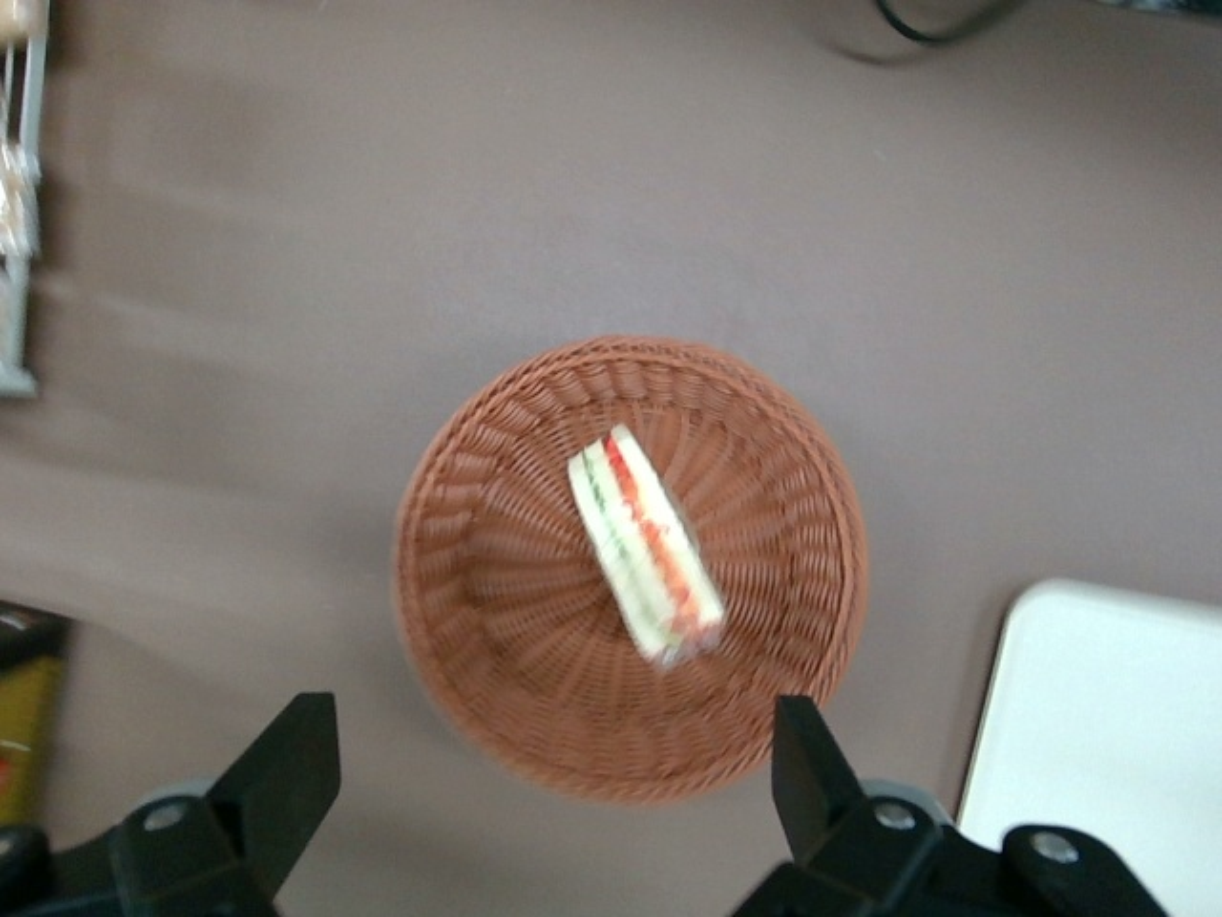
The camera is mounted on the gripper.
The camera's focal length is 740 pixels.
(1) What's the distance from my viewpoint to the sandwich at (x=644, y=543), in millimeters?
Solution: 407
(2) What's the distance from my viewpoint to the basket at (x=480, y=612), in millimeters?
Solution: 500
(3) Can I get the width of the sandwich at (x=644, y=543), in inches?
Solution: 2.0
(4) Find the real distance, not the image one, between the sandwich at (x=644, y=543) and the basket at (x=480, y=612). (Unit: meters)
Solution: 0.153
